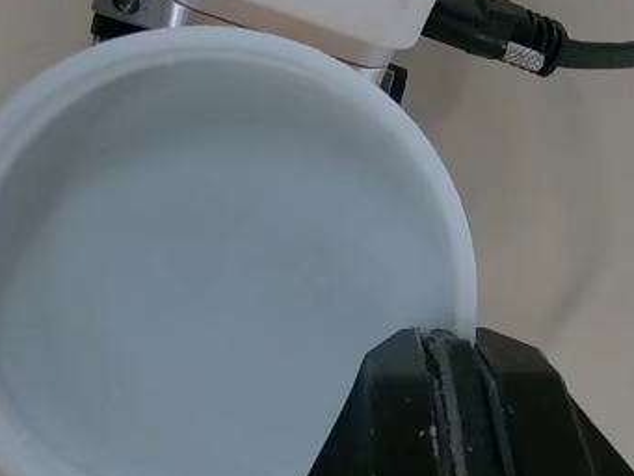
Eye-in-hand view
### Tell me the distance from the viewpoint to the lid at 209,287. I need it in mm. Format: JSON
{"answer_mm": 105}

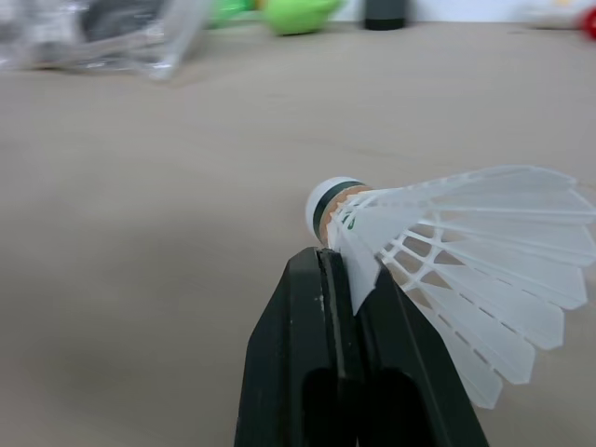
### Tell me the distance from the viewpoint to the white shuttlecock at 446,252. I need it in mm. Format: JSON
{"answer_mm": 117}

